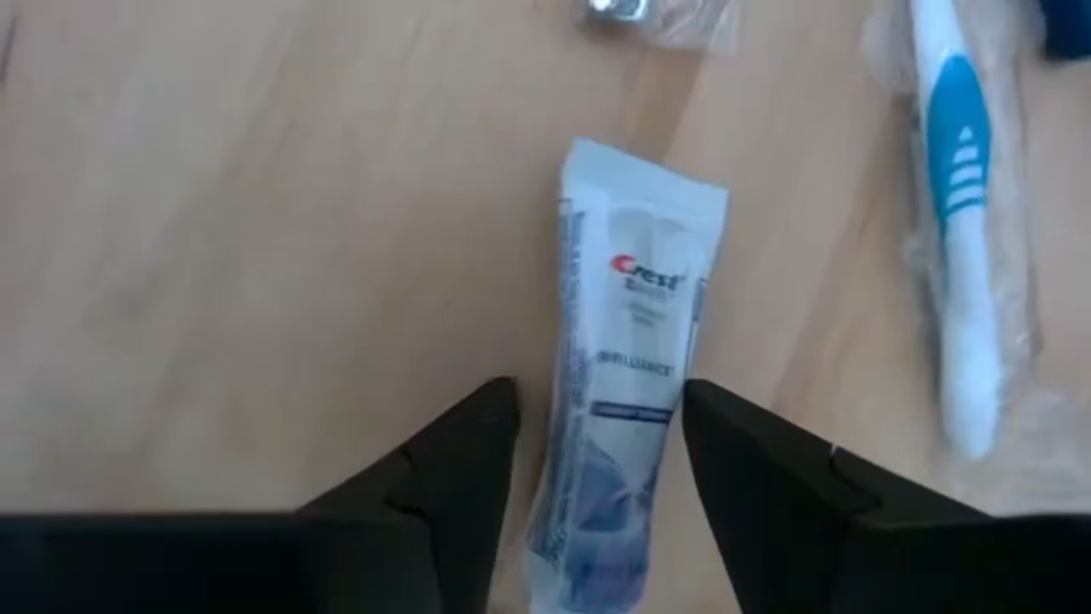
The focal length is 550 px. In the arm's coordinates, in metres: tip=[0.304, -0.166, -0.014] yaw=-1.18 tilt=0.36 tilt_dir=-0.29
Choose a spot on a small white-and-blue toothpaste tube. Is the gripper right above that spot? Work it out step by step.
Small white-and-blue toothpaste tube: pixel (623, 427)
Spot straight below the gripper: (600, 408)
Gap right in the picture ≈ -0.002 m
Gap up in the picture ≈ 0.002 m
Picture right, in the arm's axes = (cos(yaw), sin(yaw)) = (cos(-1.18), sin(-1.18)) = (0.381, -0.925)
Picture up, in the arm's axes = (-sin(yaw), cos(yaw)) = (0.925, 0.381)
Move = gap right · picture right + gap up · picture up = -0.002 · (0.381, -0.925) + 0.002 · (0.925, 0.381) = (0.001, 0.003) m
Goal = tip + move = (0.304, -0.166) + (0.001, 0.003) = (0.305, -0.163) m
Distance to move = √(0.001² + 0.003²) = 0.003 m
Lined up (within 0.02 m)? 0.003 < 0.02, so yes
